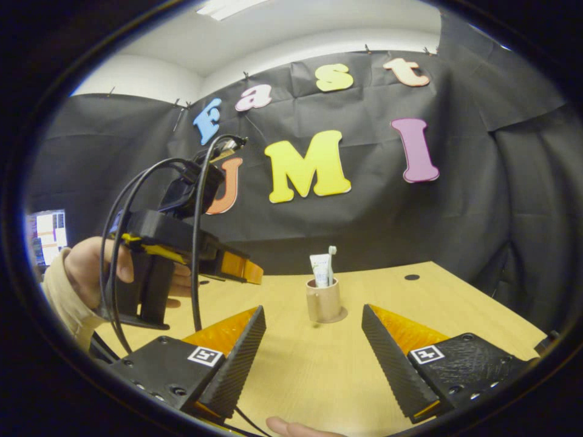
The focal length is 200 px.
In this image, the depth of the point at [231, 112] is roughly 39in.
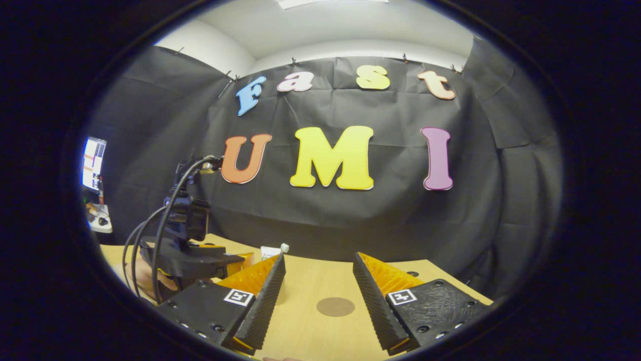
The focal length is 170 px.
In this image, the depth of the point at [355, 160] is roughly 26in.
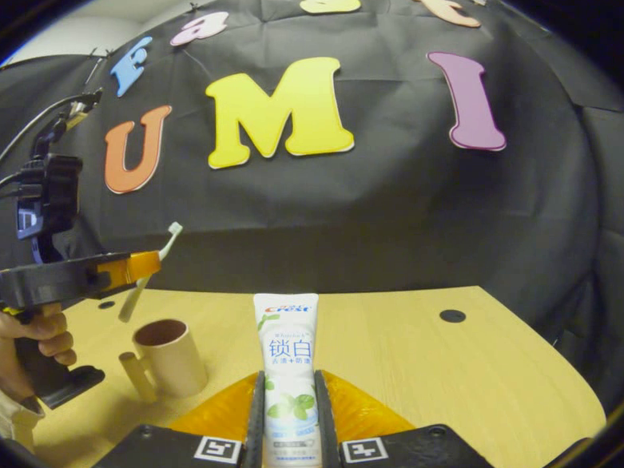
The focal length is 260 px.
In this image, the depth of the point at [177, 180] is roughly 24in.
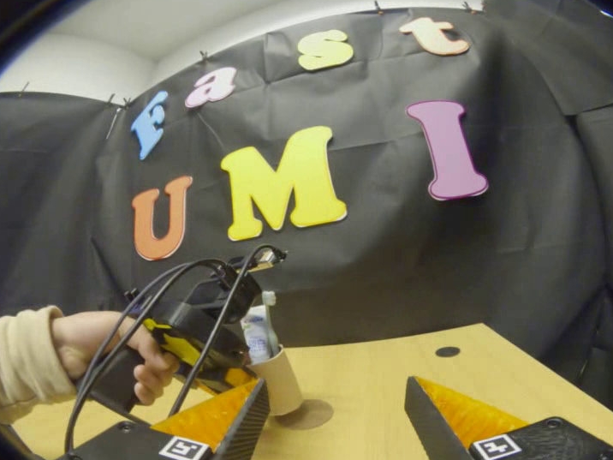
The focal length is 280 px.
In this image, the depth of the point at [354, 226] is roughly 26in.
